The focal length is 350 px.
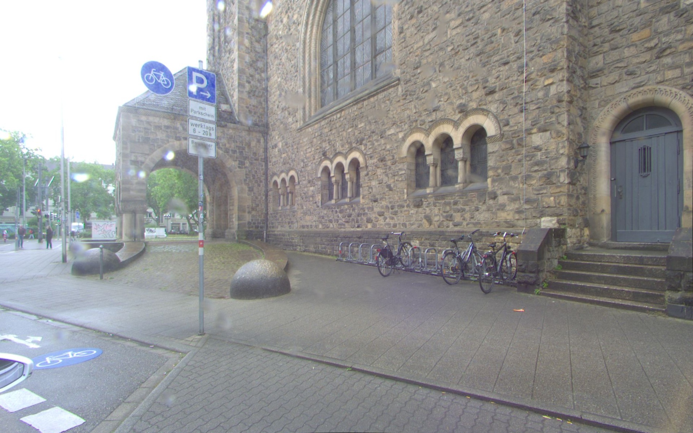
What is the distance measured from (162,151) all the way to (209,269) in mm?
9393

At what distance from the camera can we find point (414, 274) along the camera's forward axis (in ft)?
31.3

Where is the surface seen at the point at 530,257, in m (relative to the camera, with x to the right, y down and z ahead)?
(3.50, 0.63, 6.74)

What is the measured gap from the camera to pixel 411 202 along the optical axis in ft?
36.2

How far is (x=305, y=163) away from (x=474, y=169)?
8994 mm

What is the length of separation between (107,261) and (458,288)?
10485 millimetres

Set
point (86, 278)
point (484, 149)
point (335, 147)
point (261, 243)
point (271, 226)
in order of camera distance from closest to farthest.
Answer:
point (484, 149), point (86, 278), point (335, 147), point (261, 243), point (271, 226)

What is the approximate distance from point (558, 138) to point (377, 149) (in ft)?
20.0

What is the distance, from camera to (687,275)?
494 centimetres

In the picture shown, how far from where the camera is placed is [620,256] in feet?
21.4

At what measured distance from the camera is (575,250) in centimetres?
751

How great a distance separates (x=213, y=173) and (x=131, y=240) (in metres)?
7.12

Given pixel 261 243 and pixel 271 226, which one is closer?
pixel 261 243

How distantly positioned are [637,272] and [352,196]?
944 cm

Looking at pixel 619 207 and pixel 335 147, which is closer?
pixel 619 207

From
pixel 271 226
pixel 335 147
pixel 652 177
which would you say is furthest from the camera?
pixel 271 226

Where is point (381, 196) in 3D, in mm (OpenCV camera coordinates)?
(1191, -882, 12249)

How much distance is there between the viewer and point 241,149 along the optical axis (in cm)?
1971

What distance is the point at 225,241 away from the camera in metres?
20.6

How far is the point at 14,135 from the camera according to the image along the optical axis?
261 feet

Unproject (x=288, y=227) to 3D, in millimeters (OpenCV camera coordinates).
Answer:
(-3003, 213, 18271)

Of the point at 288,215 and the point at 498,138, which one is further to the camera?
the point at 288,215

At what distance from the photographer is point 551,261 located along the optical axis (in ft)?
22.6
